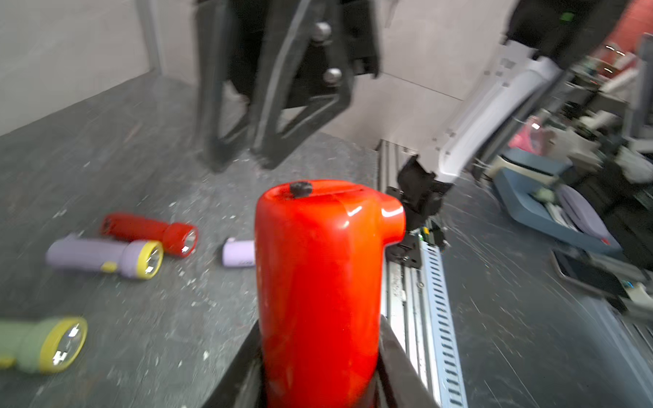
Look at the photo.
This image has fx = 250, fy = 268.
If I'm looking through this camera, how far away is point column 570, row 269? About 57.2 cm.
How far from the camera would you say point column 148, row 360 is? About 28.6 cm.
What's the camera depth reading for point column 551, row 283? About 53.8 cm.
Along the viewing direction, how far away is point column 441, row 336? About 39.9 cm.
Depth to point column 268, row 389, please. About 7.1 cm.
What's the depth to point column 102, row 326? About 29.5 cm.
